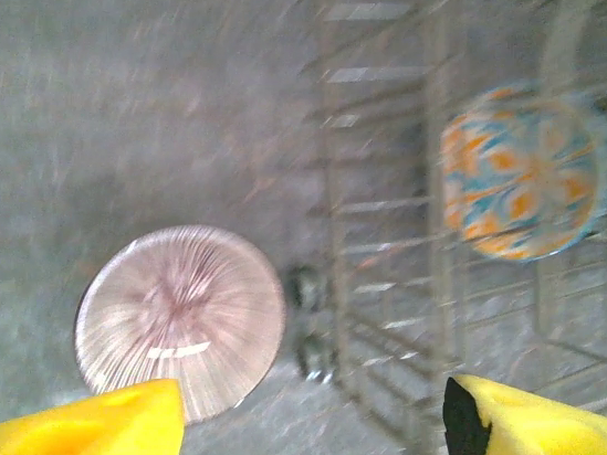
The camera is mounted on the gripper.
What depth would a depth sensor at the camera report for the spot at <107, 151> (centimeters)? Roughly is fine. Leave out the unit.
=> 27
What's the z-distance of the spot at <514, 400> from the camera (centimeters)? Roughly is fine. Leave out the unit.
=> 8
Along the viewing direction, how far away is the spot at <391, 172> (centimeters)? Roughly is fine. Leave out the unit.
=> 35
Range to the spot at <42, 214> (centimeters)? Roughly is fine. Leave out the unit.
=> 25
